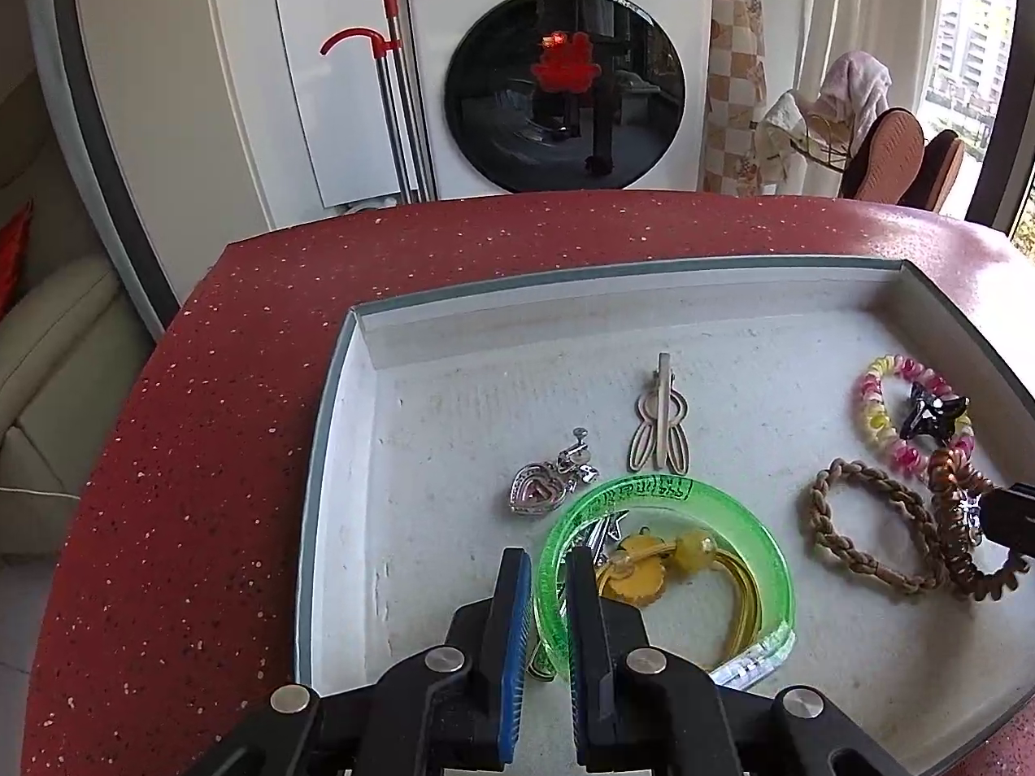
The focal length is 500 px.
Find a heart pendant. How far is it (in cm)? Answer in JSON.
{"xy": [532, 489], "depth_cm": 16.9}
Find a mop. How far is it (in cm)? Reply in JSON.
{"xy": [384, 90], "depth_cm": 64.8}
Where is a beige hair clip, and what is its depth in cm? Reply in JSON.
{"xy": [659, 423], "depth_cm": 18.7}
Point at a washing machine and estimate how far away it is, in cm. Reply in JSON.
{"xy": [562, 80], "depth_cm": 82.3}
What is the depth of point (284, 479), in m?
0.186
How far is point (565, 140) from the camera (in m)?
0.945
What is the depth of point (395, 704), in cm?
6.5
